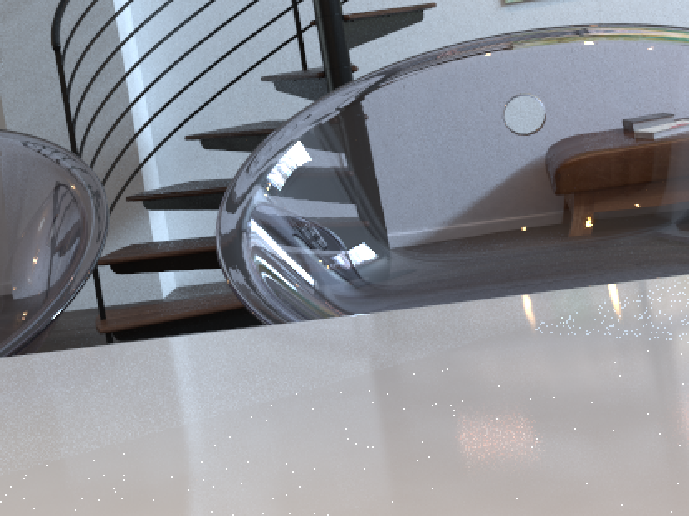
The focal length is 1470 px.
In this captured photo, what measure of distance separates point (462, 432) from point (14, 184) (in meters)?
0.90

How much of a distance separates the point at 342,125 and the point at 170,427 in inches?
26.7

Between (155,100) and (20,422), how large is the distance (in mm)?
6112

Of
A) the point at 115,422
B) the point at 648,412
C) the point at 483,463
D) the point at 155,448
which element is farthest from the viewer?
the point at 115,422

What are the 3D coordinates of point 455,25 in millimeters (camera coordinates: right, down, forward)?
(491, -1037, 6628)

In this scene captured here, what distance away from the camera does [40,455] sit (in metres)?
0.72

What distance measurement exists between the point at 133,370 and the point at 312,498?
0.32 m

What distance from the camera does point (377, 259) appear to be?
1360 millimetres

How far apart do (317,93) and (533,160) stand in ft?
13.4

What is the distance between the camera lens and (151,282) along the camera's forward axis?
262 inches

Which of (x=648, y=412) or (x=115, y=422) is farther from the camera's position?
(x=115, y=422)

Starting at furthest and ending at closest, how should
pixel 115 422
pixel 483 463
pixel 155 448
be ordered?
pixel 115 422
pixel 155 448
pixel 483 463

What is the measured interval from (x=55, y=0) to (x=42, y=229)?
5.28 meters

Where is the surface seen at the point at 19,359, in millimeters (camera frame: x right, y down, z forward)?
(-220, 69, 985)

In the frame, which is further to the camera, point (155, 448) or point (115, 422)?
point (115, 422)

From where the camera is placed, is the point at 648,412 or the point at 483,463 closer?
the point at 483,463

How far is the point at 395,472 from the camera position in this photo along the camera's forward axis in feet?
2.03

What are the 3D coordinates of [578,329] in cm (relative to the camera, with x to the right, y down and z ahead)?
(13, 4, 84)

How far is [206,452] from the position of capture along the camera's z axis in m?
0.69

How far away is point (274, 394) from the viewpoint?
78 cm

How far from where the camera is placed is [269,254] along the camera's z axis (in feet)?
4.08

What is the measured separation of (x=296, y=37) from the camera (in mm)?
6166

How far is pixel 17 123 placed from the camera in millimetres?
6591
